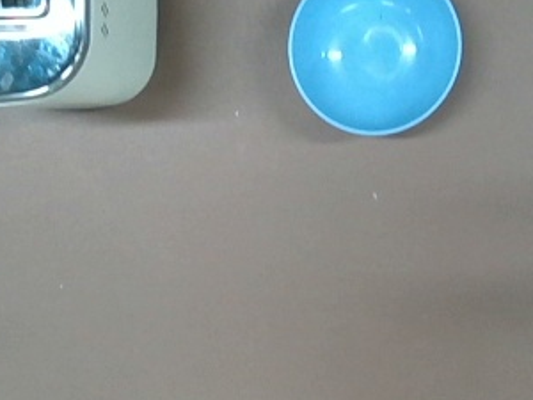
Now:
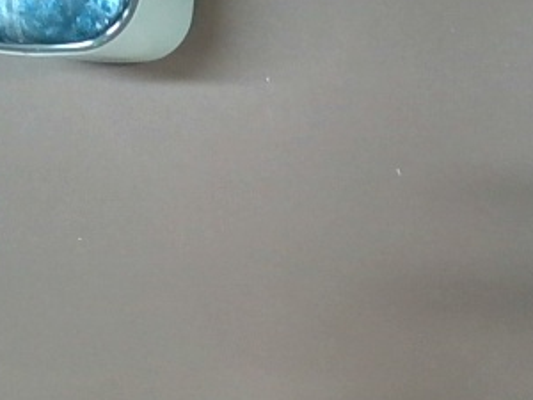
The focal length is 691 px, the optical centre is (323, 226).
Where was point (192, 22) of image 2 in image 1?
[156, 61]
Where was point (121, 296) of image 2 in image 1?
[106, 340]
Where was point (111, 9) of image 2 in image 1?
[61, 55]
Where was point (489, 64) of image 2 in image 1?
[457, 81]
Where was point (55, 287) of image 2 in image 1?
[40, 335]
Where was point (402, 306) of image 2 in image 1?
[389, 331]
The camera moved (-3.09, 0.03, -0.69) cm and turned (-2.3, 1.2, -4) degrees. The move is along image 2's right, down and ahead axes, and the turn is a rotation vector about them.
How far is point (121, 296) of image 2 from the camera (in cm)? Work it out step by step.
Match in image 1: (106, 340)
Lens distortion: small
Without the rotation = (106, 340) rotated by (2.3, -1.2, 4) degrees = (85, 296)
Disparity in x = 85 - 121 = -36 px
Pixels from centre = 85 - 323 = -238 px
Depth = (focal length × move right - pixels from centre × move ahead) / disparity = (691 × (-3.09) - (-238) × (-0.69)) / (-36) = (-2135.19 - 164.22) / (-36) = -2299.41 / (-36) = 63.9 cm
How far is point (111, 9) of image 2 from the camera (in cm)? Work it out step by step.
Match in image 1: (61, 55)
Lens distortion: small
Without the rotation = (61, 55) rotated by (2.3, -1.2, 4) degrees = (55, 5)
Disparity in x = 55 - 111 = -56 px
Pixels from centre = 55 - 323 = -268 px
Depth = (focal length × move right - pixels from centre × move ahead) / disparity = (691 × (-3.09) - (-268) × (-0.69)) / (-56) = (-2135.19 - 184.92) / (-56) = -2320.11 / (-56) = 41.4 cm
